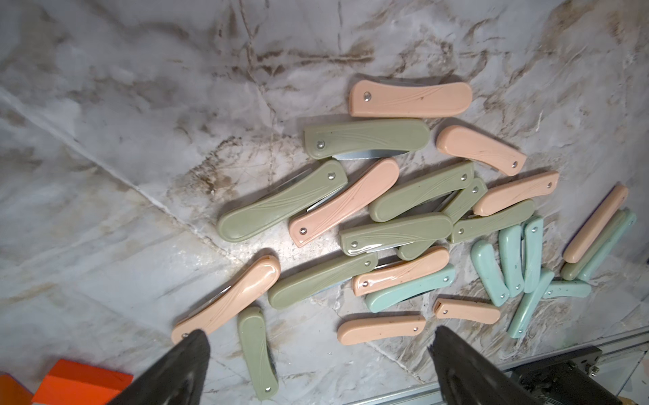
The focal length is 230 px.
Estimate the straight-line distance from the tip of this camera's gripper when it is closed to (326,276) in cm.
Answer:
9.5

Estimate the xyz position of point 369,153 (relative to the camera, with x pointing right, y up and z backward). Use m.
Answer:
(0.036, 0.040, -0.169)

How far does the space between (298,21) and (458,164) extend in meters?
0.16

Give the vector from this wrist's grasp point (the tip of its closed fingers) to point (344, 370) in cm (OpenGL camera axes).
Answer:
(2.6, -11.1, -15.1)

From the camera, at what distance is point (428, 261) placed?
0.21 metres

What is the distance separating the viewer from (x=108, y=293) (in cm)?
15.8

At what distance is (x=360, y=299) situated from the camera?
0.22 metres

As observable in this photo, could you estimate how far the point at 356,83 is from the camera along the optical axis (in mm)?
152

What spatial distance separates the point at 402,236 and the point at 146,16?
0.21 m

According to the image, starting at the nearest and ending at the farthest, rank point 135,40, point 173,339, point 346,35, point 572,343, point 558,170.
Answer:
point 135,40, point 346,35, point 173,339, point 558,170, point 572,343

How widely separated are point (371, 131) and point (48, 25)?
0.590 feet

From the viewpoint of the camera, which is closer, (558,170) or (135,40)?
(135,40)

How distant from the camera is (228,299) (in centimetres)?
17.3

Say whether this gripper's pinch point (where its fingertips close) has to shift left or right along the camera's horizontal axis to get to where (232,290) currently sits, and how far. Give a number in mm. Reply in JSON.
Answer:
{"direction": "left", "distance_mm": 67}

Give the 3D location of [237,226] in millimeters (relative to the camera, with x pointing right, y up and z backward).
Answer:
(-57, -11, -157)

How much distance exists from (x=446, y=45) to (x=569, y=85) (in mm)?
141

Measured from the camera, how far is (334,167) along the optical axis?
164 millimetres

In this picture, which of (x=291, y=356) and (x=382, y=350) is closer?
(x=291, y=356)

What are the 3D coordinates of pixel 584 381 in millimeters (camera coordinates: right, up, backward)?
(412, -249, -354)

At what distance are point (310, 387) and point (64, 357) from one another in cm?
20.4

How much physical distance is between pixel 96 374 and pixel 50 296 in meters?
0.07

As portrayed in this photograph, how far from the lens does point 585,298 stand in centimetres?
33.8

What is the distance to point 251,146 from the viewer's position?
153mm

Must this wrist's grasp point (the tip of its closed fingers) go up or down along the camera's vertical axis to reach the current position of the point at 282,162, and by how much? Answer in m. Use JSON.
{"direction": "up", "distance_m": 0.082}

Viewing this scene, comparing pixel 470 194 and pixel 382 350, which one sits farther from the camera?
pixel 382 350

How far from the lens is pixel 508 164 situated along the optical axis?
0.674 ft

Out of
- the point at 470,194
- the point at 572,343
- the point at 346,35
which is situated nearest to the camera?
the point at 346,35
